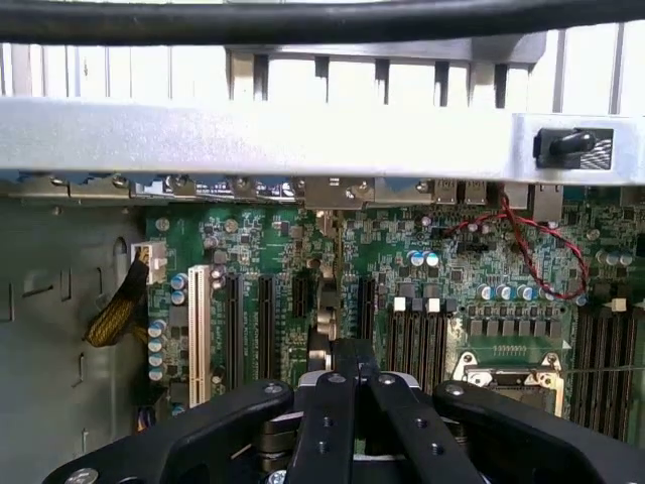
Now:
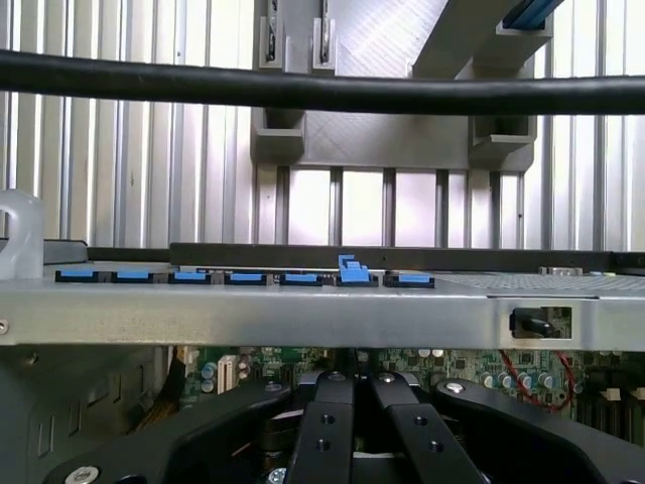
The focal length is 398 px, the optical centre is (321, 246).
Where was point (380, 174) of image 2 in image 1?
[371, 65]
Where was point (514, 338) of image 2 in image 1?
[538, 168]
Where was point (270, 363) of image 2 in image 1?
[247, 274]
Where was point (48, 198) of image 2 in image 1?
out of view
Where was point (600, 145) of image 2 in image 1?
[622, 34]
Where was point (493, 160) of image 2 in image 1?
[500, 49]
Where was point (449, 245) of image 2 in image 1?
hidden
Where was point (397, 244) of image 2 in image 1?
hidden
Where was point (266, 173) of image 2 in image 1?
[241, 62]
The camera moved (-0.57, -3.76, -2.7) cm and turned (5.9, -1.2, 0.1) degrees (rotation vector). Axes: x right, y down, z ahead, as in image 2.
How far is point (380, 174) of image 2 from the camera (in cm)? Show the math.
Match in image 1: (371, 65)
Lens distortion: small
Corrected for the turn = (371, 65) rotated by (-5.9, 1.2, -0.1) degrees = (377, 112)
Shift in y = 112 - 174 = -62 px
Pixels from centre = 112 - 246 = -134 px
Depth = (focal length × move down - pixels from centre × move ahead) / shift = (398 × (-3.76) - (-134) × (-2.7)) / (-62) = (-1496.48 - 361.8) / (-62) = -1858.28 / (-62) = 30.0 cm
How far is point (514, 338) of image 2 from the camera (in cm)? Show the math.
Match in image 1: (538, 168)
Lens distortion: small
Corrected for the turn = (538, 168) rotated by (-5.9, 1.2, -0.1) degrees = (546, 209)
Shift in y = 209 - 338 = -129 px
Pixels from centre = 209 - 246 = -37 px
Depth = (focal length × move down - pixels from centre × move ahead) / shift = (398 × (-3.76) - (-37) × (-2.7)) / (-129) = (-1496.48 - 99.9) / (-129) = -1596.38 / (-129) = 12.4 cm
